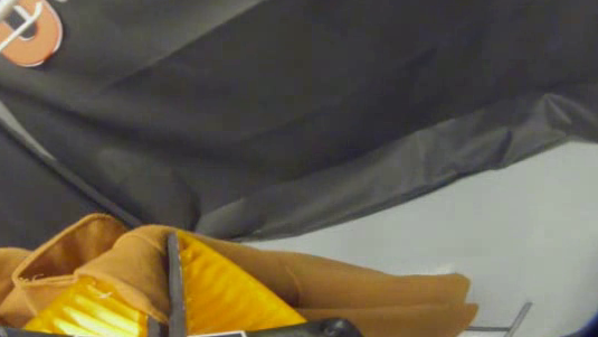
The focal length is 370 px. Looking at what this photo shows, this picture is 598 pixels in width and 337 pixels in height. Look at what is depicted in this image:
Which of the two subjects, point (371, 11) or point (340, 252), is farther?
point (340, 252)

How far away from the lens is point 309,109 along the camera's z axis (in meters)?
0.893

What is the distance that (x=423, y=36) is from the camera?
0.772 meters

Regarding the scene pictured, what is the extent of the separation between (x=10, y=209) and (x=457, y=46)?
1.370 metres

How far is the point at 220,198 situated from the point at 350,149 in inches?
17.62

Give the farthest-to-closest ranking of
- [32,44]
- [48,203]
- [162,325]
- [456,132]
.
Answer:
[456,132]
[48,203]
[32,44]
[162,325]

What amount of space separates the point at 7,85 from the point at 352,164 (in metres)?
1.067

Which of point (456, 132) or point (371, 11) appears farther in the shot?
point (456, 132)

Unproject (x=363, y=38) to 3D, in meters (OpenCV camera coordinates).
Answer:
(0.163, -0.309, 0.755)

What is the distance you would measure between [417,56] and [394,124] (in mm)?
246

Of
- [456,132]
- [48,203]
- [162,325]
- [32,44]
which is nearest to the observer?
[162,325]

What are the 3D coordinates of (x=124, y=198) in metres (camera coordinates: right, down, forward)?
(-0.538, 0.125, 1.041)

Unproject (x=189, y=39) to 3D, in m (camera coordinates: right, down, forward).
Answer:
(-0.222, -0.307, 0.684)

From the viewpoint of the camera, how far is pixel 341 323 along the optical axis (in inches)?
3.48

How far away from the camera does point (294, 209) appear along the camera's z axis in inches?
47.44

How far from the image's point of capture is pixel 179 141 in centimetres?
91.2

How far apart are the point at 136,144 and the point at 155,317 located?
0.937 m

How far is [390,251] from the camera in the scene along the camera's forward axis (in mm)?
1042

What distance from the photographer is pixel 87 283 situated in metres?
0.097

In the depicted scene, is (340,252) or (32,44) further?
(340,252)

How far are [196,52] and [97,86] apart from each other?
28.4cm

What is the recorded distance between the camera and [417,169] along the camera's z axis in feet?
3.630

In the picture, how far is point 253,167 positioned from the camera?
104.0cm
